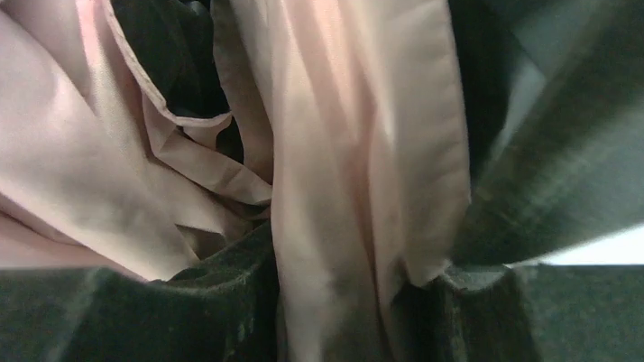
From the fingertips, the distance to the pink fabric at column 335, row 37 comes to 8 centimetres.
